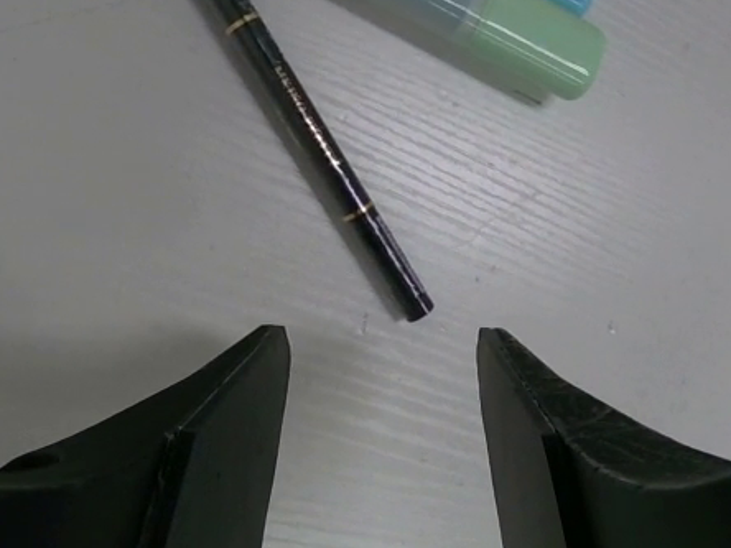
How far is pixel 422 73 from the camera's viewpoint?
0.618 ft

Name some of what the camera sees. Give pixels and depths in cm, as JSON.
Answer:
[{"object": "green-capped highlighter", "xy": [526, 40], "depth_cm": 17.8}, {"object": "thin dark pen", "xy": [295, 114], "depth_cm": 17.2}]

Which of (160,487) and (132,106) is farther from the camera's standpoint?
(132,106)

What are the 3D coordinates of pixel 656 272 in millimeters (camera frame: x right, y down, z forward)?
(102, -1, 219)

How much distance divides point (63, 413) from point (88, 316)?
0.025 metres

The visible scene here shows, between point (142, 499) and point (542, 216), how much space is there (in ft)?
0.529

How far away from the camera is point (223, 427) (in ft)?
0.326

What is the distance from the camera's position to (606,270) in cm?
21.2

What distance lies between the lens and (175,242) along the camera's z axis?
0.561ft

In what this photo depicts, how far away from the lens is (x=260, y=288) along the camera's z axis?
0.585 ft

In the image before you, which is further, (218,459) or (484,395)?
(484,395)

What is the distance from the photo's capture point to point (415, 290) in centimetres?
18.5

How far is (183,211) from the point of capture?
6.73 inches

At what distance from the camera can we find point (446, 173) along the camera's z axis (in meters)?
0.193

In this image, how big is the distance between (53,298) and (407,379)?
0.098m

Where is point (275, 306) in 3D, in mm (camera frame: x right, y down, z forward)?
(-24, 9, 180)

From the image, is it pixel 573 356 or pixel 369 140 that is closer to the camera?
pixel 369 140
